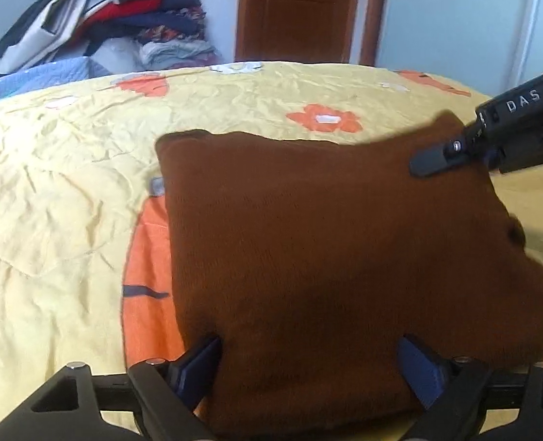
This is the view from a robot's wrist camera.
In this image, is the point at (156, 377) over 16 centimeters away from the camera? No
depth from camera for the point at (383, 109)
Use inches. I'd estimate 19.2 inches.
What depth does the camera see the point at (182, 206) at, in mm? Maybe 201 millimeters.
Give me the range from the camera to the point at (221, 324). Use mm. The point at (221, 324) sits about 142 millimeters away.
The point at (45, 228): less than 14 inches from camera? Yes
